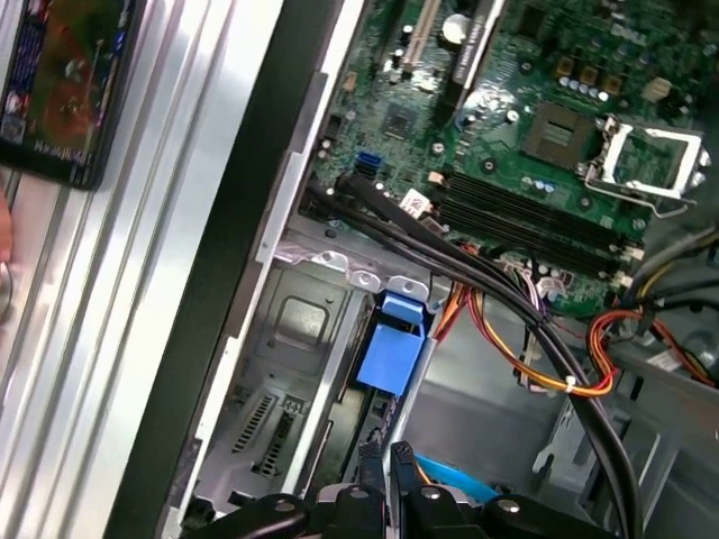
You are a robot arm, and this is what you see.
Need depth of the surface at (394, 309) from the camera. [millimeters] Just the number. 180
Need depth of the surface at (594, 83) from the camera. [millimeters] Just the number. 314
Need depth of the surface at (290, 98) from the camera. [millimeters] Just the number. 164
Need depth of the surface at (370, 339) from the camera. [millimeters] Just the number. 187
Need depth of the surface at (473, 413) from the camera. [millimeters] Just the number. 349
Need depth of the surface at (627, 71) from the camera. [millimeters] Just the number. 313
